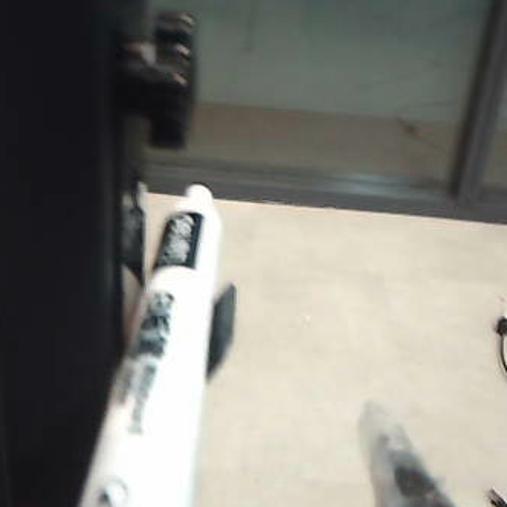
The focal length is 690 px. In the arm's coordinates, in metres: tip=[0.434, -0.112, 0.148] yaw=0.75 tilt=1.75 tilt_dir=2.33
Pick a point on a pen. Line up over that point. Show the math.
Pen: at (156, 384)
Where the gripper would land: (157, 449)
Gap right in the image ≈ -0.002 m
Gap up in the image ≈ 0.013 m
Image right, in the arm's axes = (cos(yaw), sin(yaw)) = (cos(0.75), sin(0.75)) = (0.732, 0.682)
Image up, in the arm's axes = (-sin(yaw), cos(yaw)) = (-0.682, 0.732)
Move = gap right · image right + gap up · image up = -0.002 · (0.732, 0.682) + 0.013 · (-0.682, 0.732) = (-0.010, 0.008) m
Goal = tip + move = (0.434, -0.112) + (-0.010, 0.008) = (0.424, -0.104) m
Distance to move = √((-0.010)² + 0.008²) = 0.013 m
Lined up before the move (within 0.02 m)? 0.013 < 0.02, so yes
